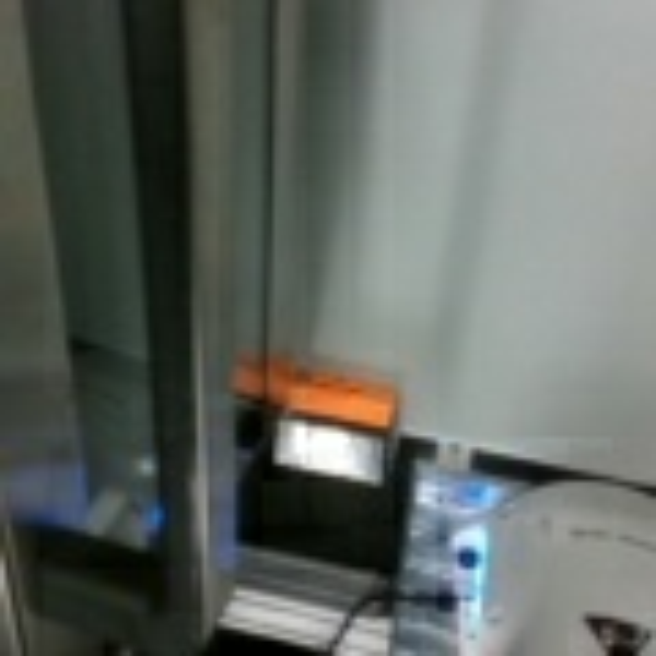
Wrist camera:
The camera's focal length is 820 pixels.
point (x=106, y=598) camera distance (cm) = 20.1
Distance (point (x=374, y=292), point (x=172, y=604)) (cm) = 21.1
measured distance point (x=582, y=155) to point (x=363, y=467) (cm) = 17.9
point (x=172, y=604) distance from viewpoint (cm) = 19.3
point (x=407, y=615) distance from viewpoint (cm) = 60.2
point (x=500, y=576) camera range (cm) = 51.5
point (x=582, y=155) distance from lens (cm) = 33.0
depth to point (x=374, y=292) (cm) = 37.9
